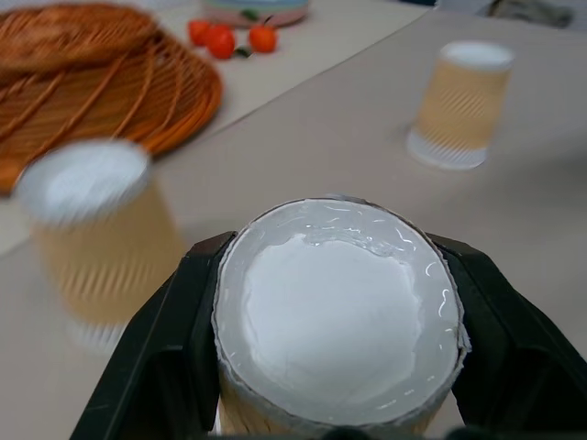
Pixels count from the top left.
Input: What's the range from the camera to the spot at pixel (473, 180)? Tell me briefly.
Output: Around 29 centimetres.
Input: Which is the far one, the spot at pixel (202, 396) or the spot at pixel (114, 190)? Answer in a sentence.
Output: The spot at pixel (114, 190) is farther.
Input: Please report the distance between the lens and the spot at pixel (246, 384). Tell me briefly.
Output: Maybe 6 centimetres.
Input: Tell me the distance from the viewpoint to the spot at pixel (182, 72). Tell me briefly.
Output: Depth: 32 centimetres.
